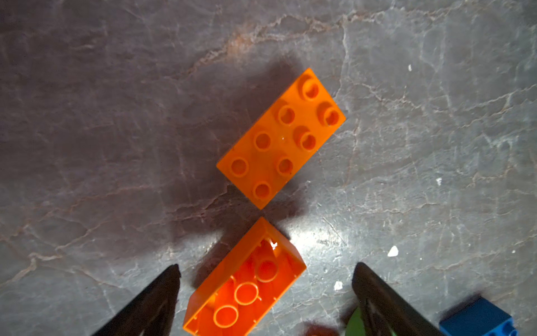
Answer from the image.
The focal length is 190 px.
With respect to the inverted brick at <244, 287>, the fingertips show up on the right side of the frame.
Sliding the studs-up brick at <280, 139> over to the inverted brick at <244, 287> would move it in the image in this vertical direction: down.
